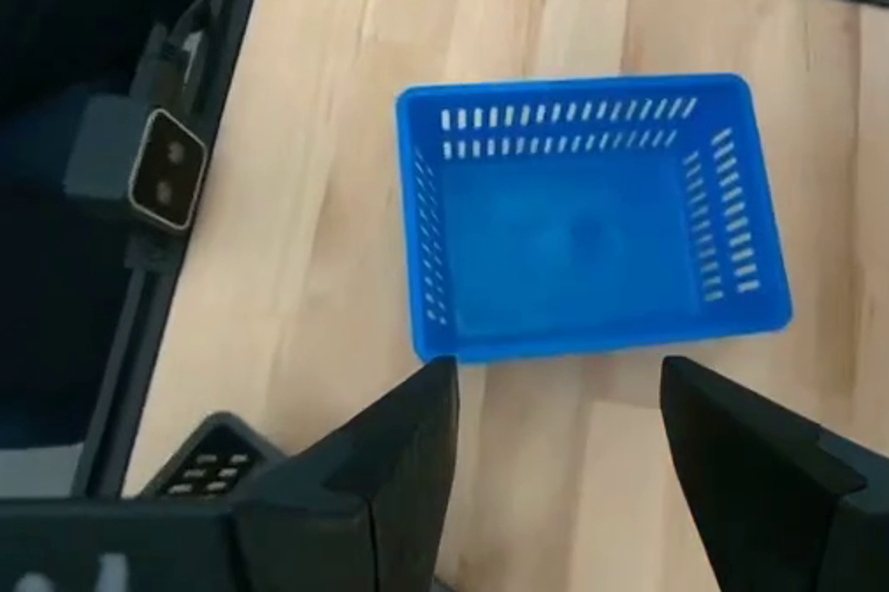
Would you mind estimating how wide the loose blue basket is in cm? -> 15.2 cm
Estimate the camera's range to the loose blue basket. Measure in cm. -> 28.8 cm
